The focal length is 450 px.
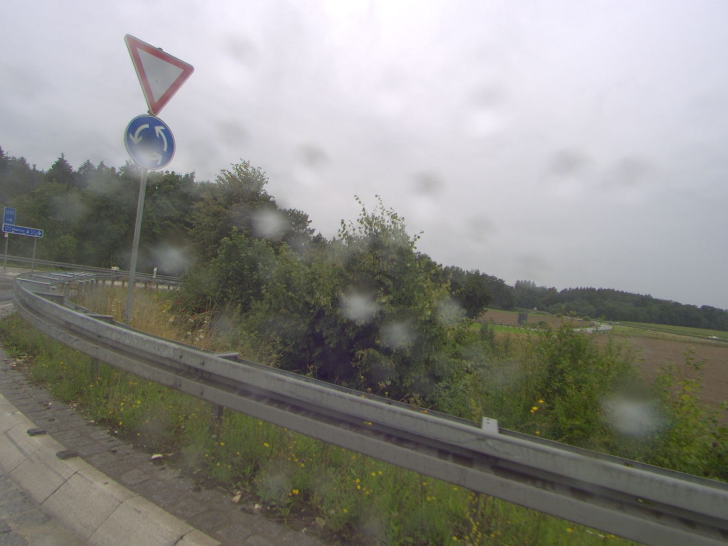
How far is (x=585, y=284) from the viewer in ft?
18.4

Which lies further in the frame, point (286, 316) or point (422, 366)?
point (286, 316)

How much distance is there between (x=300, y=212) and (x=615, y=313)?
6148 cm

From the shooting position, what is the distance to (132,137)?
5092 mm

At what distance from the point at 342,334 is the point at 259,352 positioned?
186cm

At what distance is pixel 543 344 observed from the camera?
5804mm

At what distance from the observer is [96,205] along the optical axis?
43.1 m

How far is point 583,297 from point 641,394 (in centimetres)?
119

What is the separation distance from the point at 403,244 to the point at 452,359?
293 centimetres

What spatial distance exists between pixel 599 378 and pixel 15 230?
3070 centimetres

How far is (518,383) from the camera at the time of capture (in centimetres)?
582

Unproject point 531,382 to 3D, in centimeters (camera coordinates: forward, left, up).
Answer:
(535, -197, -125)

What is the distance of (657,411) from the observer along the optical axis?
5.49 metres

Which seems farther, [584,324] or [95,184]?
[95,184]

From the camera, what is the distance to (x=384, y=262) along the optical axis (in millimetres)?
8056

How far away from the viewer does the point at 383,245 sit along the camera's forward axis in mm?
8262

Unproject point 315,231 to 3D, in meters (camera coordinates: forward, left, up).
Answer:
(65.66, 7.15, 5.83)

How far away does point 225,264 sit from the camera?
490 inches

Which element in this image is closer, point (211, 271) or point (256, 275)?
point (256, 275)

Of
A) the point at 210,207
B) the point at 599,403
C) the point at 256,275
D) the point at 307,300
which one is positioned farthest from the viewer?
the point at 210,207

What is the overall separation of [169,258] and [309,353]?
146 feet

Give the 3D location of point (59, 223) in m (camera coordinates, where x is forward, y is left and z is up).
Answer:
(41.57, 28.85, 4.53)

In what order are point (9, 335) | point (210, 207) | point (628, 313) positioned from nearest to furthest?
1. point (628, 313)
2. point (9, 335)
3. point (210, 207)
